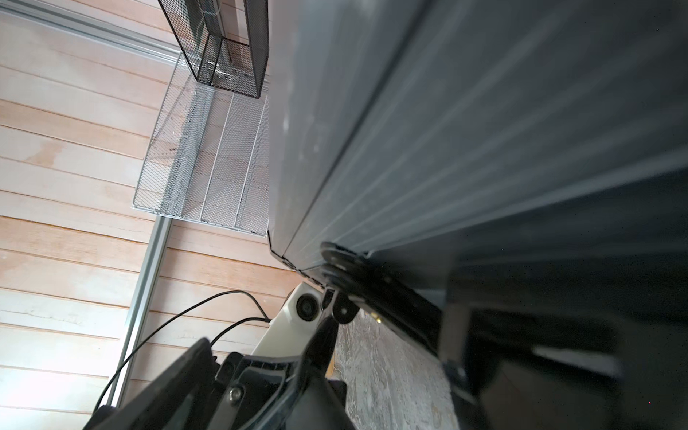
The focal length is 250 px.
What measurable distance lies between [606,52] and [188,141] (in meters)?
0.657

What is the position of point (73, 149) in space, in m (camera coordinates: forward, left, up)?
(0.531, 0.629, 0.142)

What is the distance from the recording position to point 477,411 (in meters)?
0.070

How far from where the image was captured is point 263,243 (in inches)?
23.88

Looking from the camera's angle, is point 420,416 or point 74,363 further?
point 74,363

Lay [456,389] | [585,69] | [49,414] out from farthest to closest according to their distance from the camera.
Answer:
[49,414]
[456,389]
[585,69]

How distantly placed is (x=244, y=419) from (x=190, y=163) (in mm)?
568

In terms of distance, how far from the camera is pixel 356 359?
397 mm

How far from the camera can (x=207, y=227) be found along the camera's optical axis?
0.581 m

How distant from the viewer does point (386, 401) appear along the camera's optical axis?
0.942 ft

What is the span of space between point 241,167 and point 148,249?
0.907ft

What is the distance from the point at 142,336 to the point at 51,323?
180 millimetres

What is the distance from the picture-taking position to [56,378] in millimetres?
482

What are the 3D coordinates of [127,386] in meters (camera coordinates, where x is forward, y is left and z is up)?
(0.510, 0.474, -0.350)

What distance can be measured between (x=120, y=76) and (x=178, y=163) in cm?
27.9

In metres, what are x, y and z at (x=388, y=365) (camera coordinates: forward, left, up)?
(0.299, -0.053, -0.169)

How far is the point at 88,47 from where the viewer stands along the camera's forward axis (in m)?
0.557

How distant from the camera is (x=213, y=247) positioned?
0.582 metres

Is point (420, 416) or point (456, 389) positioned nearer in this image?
point (456, 389)

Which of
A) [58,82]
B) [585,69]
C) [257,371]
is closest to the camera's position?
[585,69]

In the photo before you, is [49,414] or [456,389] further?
[49,414]

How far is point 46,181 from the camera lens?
1.687ft

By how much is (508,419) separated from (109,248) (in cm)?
74.1
